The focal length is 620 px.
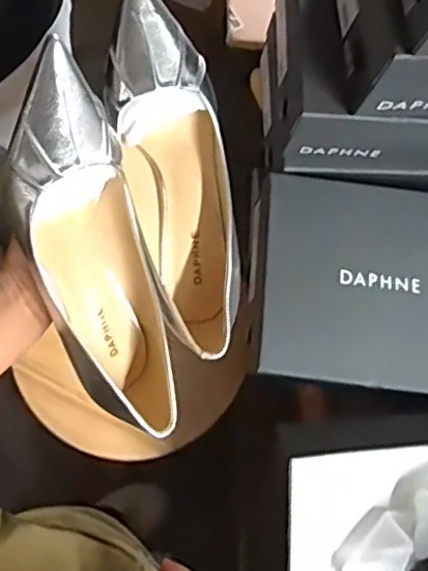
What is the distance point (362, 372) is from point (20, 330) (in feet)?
0.94

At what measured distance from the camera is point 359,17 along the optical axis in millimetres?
461

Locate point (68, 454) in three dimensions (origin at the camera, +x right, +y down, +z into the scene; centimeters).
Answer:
(-26.4, 28.9, 118.6)

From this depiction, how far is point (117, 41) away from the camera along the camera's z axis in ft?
1.27

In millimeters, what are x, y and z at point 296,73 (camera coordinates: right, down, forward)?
(72, -183, 514)

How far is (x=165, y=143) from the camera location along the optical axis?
43.5cm

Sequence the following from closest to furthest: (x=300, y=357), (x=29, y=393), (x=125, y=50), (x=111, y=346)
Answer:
(x=125, y=50), (x=111, y=346), (x=300, y=357), (x=29, y=393)

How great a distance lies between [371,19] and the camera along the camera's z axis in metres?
0.45

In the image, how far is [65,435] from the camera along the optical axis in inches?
27.83

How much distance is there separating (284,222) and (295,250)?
1.06 inches

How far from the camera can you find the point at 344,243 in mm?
581

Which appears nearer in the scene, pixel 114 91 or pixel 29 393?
pixel 114 91

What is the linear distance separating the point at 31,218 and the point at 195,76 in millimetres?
145

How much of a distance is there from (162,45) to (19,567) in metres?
0.33

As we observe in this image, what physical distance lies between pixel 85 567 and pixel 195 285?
7.50 inches

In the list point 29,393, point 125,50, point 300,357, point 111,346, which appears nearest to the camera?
point 125,50

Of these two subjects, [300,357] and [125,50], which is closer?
[125,50]

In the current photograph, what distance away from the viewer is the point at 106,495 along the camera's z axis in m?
1.22

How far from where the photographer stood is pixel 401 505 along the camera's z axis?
1.917ft

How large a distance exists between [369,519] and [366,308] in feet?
0.56

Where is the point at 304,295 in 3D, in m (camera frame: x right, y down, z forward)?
(0.077, 0.004, 0.565)

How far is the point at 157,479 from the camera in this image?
48.11 inches
